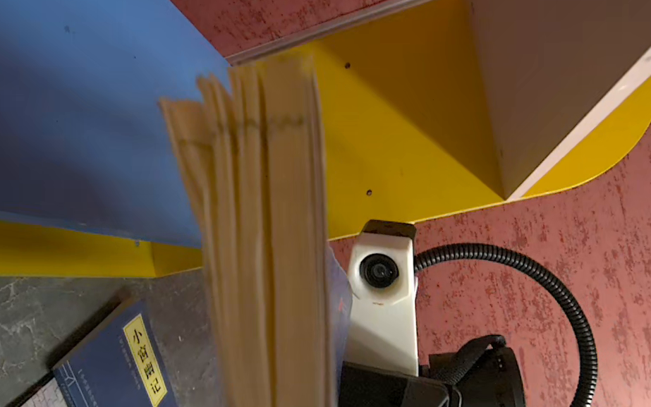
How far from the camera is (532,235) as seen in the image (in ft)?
2.752

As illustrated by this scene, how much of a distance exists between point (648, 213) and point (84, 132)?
2.781 feet

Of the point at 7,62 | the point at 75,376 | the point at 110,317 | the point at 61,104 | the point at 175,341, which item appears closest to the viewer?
the point at 7,62

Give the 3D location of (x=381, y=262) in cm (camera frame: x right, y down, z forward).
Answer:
(3.0, 3.2, 26.7)

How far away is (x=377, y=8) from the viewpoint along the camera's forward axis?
0.897 metres

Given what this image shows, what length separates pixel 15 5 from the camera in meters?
0.237

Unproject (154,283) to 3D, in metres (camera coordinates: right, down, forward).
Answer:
(-0.207, 0.091, 0.548)

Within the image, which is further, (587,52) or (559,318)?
(559,318)

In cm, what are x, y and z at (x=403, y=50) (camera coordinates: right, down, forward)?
(7.5, -14.1, 51.0)

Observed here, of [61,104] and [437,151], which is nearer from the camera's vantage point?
[61,104]

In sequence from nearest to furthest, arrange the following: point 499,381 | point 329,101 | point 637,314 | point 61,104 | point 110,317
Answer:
point 61,104 < point 499,381 < point 110,317 < point 329,101 < point 637,314

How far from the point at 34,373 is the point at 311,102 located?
39.0 centimetres

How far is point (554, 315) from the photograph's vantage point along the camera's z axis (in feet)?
2.681

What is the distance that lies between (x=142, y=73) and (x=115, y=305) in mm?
239

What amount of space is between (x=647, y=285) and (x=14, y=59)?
35.14 inches

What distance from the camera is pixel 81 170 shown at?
255 mm

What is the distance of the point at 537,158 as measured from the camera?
337 millimetres

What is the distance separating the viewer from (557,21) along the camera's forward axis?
0.258 meters

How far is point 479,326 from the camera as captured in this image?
838mm

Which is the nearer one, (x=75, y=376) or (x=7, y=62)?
(x=7, y=62)

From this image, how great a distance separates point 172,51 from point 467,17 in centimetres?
28.4

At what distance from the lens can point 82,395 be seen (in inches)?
14.80

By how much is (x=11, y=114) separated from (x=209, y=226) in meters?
0.201
